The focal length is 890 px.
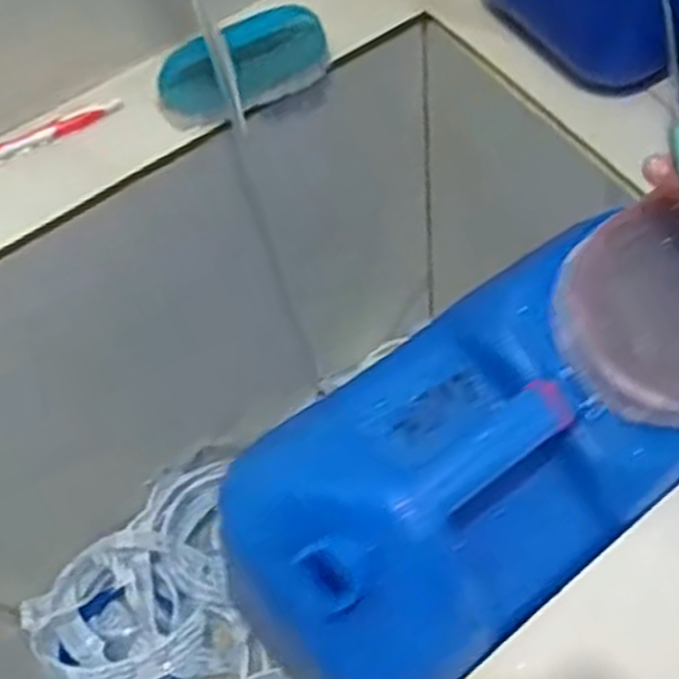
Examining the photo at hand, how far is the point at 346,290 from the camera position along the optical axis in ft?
3.053

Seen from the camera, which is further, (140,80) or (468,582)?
(140,80)

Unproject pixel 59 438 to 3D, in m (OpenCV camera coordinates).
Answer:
(-0.239, 0.092, 0.840)

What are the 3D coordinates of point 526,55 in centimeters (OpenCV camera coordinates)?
(14.1, -20.7, 68.2)

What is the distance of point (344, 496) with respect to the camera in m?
0.433

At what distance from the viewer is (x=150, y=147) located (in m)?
0.686

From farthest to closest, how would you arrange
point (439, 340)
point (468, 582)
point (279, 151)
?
point (279, 151) > point (439, 340) > point (468, 582)

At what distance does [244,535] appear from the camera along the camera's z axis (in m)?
0.456

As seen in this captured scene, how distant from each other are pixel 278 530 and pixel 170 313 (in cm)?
45.1

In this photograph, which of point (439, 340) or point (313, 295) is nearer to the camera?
point (439, 340)

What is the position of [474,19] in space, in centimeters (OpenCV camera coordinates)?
(10.8, -24.2, 71.7)

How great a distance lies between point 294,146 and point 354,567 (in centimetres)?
50.6

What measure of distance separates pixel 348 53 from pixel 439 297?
1.017 ft

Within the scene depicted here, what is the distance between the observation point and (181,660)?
0.839 meters

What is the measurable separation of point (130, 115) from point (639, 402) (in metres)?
0.421

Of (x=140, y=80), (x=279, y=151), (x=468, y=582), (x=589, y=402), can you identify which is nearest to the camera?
(x=468, y=582)

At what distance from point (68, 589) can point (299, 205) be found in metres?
0.417

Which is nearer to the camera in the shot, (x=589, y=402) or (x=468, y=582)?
(x=468, y=582)

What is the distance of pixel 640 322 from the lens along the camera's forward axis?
46.9 centimetres

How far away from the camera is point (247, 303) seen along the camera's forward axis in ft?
2.944

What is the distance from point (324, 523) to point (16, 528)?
50.1 cm

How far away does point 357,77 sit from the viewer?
32.27 inches

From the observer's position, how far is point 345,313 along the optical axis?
0.942 metres
